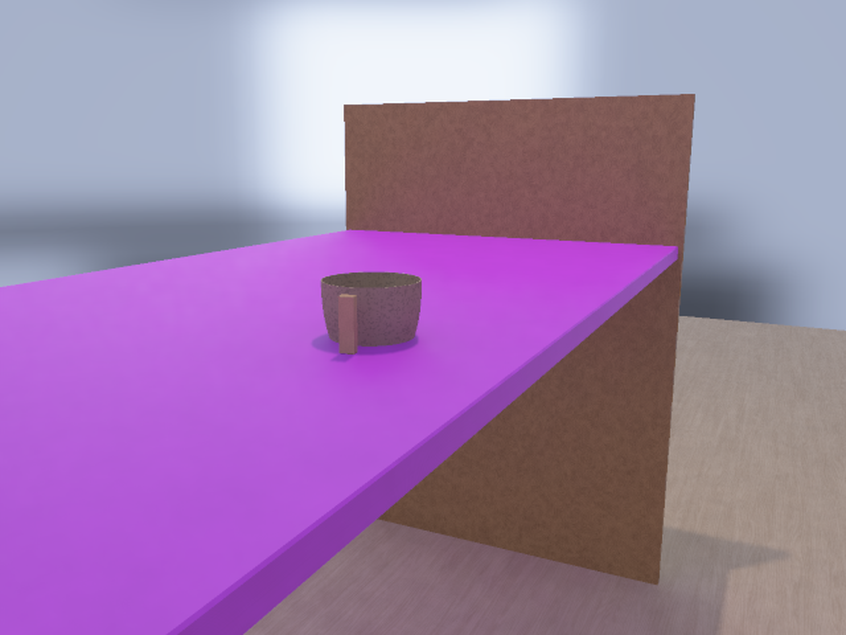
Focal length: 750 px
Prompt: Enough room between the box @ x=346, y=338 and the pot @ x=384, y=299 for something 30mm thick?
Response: no

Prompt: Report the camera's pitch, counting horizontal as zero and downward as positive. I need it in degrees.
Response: 12 deg

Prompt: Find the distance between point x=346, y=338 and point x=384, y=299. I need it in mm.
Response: 57mm

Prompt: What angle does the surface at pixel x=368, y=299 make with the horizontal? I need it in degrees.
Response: 88 deg

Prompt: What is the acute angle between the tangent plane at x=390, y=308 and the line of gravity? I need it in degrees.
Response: 4 deg

